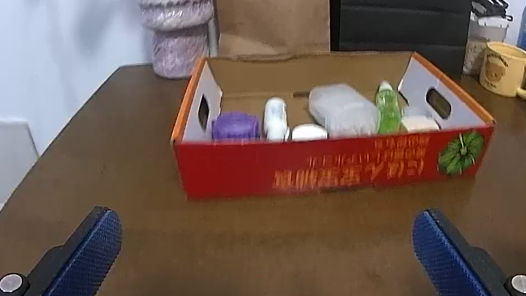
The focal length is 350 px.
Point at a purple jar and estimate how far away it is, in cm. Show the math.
Position in the image: (234, 126)
Edge pixels: (211, 126), (261, 126)
Size in the image = 261 − 211 = 50 px
Real size ≈ 5.5 cm
Distance = focal length × real size / size in the image = 350 × 5.5 / 50 = 38.5 cm
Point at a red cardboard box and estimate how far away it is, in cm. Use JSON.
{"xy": [324, 170], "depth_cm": 31.4}
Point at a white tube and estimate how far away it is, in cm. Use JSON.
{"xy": [275, 117], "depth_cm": 41.4}
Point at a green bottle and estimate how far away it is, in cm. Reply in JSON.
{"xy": [389, 108], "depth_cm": 42.3}
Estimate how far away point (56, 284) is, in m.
0.063
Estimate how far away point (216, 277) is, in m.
0.246
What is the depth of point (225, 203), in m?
0.322
